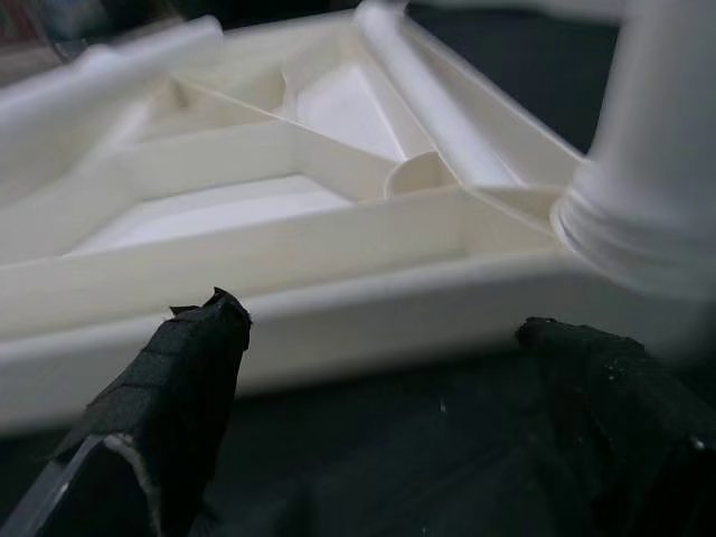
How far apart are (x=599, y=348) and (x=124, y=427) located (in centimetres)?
7.3

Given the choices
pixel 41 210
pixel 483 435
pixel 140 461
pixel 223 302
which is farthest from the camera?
pixel 41 210

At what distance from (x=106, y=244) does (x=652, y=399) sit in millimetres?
252

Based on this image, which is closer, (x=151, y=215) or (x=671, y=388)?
(x=671, y=388)

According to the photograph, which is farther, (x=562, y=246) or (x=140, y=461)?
(x=562, y=246)

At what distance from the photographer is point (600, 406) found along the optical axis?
7.5 centimetres

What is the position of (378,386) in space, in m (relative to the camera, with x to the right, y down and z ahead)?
(0.005, 0.039, 0.150)

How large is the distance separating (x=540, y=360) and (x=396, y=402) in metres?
0.06

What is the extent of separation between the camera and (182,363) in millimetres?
71

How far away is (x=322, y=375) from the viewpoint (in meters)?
0.15

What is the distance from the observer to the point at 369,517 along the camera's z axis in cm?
12.1

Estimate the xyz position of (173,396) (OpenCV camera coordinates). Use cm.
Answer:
(-2.7, 1.9, 6.6)

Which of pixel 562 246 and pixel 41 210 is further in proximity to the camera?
pixel 41 210

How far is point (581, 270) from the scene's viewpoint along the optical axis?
0.13 meters

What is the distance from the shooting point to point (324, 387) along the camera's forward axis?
0.493ft

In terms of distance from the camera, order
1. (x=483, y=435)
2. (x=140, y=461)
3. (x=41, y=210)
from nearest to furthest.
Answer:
(x=140, y=461), (x=483, y=435), (x=41, y=210)

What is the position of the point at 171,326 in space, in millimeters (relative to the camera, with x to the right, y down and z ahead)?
(-34, 10, 81)

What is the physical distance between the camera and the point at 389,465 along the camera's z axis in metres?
0.13

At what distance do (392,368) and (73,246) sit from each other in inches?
7.30

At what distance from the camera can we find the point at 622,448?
68 mm

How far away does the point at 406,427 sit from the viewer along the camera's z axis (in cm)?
13.9

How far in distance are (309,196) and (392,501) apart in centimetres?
17.0

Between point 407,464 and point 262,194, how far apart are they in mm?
178
